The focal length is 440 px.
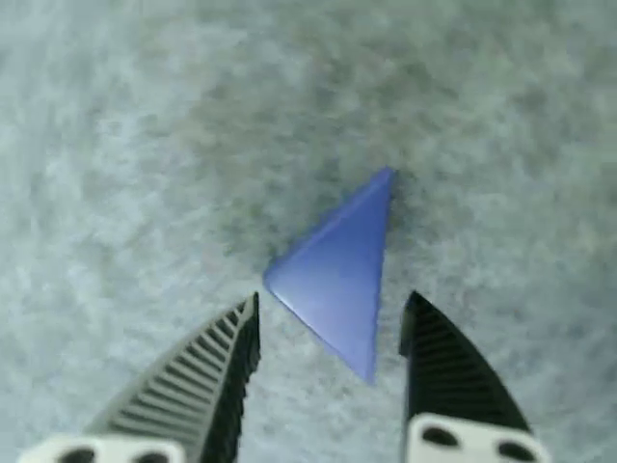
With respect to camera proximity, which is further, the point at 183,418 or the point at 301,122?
the point at 301,122

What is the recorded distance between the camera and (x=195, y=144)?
0.471 feet

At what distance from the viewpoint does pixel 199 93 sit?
140 mm

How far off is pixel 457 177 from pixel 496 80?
0.03 meters

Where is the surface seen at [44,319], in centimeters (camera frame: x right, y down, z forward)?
(-9.5, 3.4, 16.5)

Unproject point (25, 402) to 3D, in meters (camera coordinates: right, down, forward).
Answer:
(-0.109, 0.070, 0.175)

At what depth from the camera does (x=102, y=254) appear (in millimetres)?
156

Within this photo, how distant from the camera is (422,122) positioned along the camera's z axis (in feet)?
0.44

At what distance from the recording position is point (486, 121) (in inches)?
5.24

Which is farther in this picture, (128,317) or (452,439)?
(128,317)

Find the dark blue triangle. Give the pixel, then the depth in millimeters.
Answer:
[338,270], 135 millimeters

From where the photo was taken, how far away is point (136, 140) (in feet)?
0.48

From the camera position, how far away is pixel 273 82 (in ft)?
0.45

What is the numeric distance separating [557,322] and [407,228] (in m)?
0.06

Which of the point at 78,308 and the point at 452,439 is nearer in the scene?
the point at 452,439

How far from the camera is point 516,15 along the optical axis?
12.6 centimetres

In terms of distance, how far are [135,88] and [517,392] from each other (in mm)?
163

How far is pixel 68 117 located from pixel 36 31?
2.7 cm
